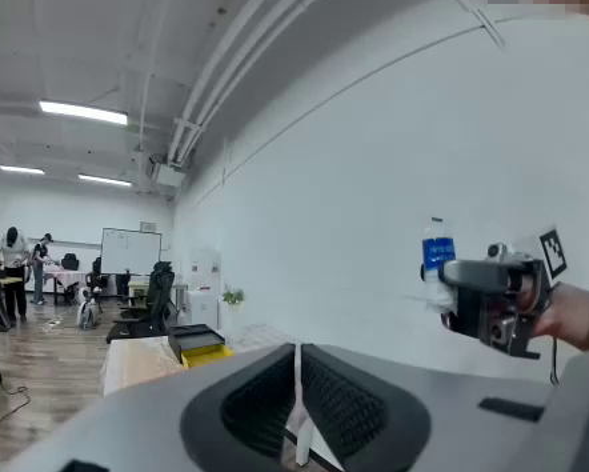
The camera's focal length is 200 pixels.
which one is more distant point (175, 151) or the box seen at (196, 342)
point (175, 151)

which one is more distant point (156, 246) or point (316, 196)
point (156, 246)

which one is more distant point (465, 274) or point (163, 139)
point (163, 139)

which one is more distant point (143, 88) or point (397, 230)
point (143, 88)

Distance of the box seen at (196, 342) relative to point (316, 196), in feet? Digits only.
3.1

